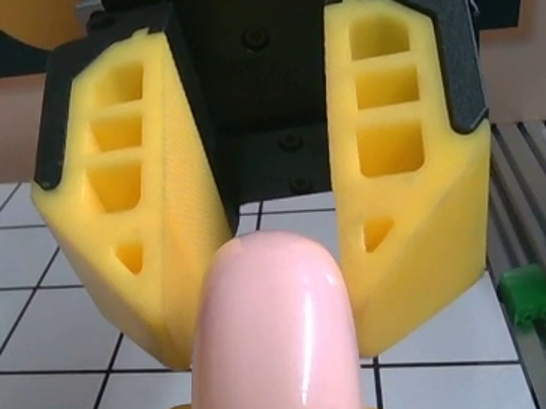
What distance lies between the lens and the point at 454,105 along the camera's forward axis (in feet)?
0.32

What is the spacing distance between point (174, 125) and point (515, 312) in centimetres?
39.9

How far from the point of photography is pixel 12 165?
771 mm

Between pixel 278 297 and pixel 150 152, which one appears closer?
pixel 278 297

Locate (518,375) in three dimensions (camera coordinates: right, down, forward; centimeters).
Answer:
(16.6, 11.6, 39.9)

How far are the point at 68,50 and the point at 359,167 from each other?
66 mm

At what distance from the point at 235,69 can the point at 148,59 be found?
34 mm

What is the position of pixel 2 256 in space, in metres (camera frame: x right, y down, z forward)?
(-0.272, 0.053, 0.585)

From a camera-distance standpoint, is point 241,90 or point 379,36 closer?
point 379,36

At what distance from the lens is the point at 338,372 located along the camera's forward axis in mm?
65

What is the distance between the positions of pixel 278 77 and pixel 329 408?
10.2 cm

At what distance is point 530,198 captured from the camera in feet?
1.87

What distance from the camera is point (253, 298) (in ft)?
0.21

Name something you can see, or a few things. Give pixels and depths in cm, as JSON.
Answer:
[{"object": "pink charging case", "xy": [278, 376], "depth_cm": 6.2}]

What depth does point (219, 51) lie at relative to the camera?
0.475 feet

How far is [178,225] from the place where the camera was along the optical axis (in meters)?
0.11

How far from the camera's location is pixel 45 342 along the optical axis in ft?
1.56
